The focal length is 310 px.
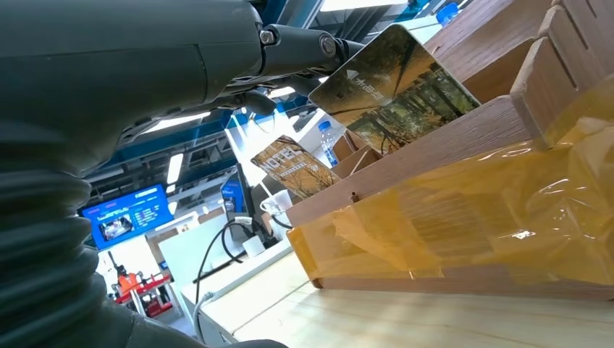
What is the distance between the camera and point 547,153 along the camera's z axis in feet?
0.299

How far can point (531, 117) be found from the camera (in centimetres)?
8.9

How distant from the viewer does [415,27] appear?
474mm

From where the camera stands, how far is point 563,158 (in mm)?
89

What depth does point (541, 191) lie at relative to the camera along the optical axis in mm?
96

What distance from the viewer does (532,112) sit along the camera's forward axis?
8.9 cm

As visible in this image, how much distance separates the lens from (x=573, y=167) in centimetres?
8.9
